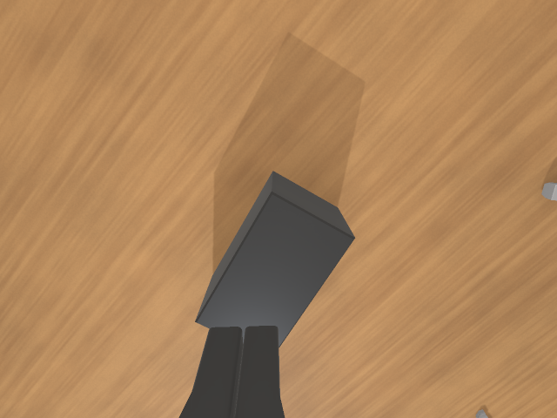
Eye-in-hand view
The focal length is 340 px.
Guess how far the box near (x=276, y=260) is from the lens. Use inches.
5.5 in.
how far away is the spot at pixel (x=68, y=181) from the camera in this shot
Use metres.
0.173 m.
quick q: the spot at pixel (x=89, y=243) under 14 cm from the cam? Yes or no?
No.
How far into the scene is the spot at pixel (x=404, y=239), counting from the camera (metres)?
0.183 m.
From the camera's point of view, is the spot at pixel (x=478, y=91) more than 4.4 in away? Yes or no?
Yes.
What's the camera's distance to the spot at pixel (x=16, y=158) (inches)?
6.7 in.
